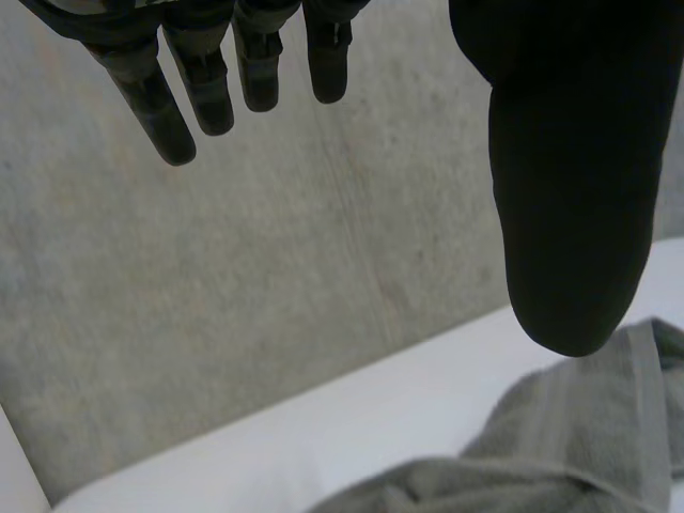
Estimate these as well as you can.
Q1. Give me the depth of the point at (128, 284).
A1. Approx. 614 millimetres.

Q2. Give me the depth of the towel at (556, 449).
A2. Approx. 348 millimetres.

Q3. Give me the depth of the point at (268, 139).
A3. Approx. 650 millimetres.

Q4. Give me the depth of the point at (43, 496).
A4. Approx. 589 millimetres.

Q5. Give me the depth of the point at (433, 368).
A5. Approx. 649 millimetres.

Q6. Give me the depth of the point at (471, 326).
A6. Approx. 751 millimetres.

